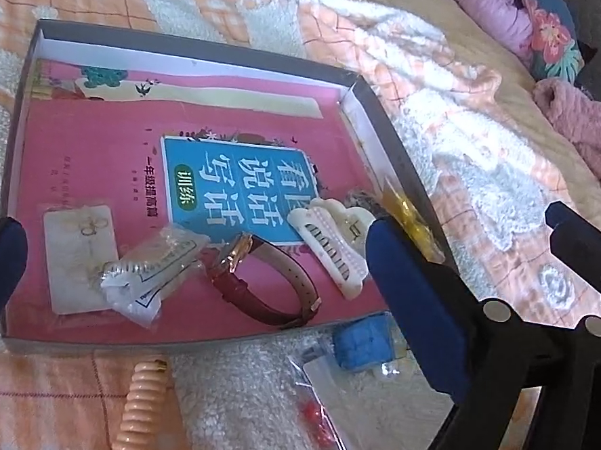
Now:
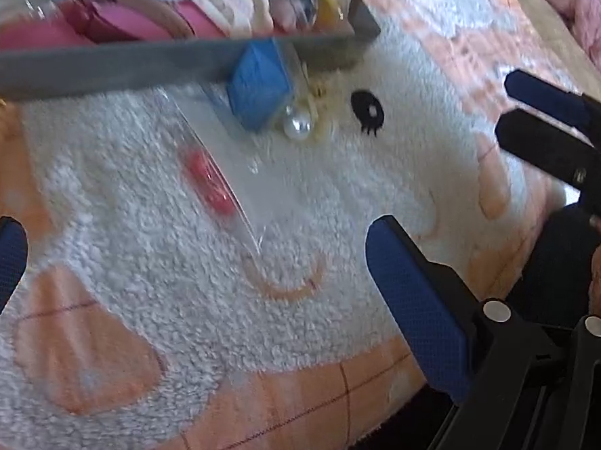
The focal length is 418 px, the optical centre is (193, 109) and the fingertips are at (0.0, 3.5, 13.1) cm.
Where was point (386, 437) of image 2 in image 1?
out of view
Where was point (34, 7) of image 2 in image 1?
[186, 268]
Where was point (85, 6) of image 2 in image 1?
[236, 280]
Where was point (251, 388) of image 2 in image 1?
out of view
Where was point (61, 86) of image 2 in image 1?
[209, 350]
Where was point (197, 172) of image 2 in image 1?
[310, 417]
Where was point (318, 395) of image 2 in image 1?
out of view
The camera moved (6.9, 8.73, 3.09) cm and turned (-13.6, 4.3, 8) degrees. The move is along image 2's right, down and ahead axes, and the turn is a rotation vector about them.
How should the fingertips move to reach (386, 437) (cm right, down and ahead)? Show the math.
In image 1: out of view, so can't triangulate
Depth by eye ≈ 14.5 cm
Right of the camera ≈ 9.7 cm
Down from the camera ≈ 16.6 cm
From the fingertips = (right, down, depth) - fingertips = (9.7, 16.6, 14.5) - (0.0, 3.5, 13.1) = (9.7, 13.1, 1.4) cm
Would closing now pinch that exact spot? no
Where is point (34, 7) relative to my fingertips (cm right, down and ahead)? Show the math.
In image 1: (186, 268)
Lens distortion: too large to triangulate
Depth by eye ≈ 19.3 cm
Right of the camera ≈ -8.0 cm
Down from the camera ≈ -5.1 cm
From the fingertips = (right, down, depth) - fingertips = (-8.0, -5.1, 19.3) - (0.0, 3.5, 13.1) = (-8.0, -8.6, 6.2) cm
Would closing now pinch that exact spot? no
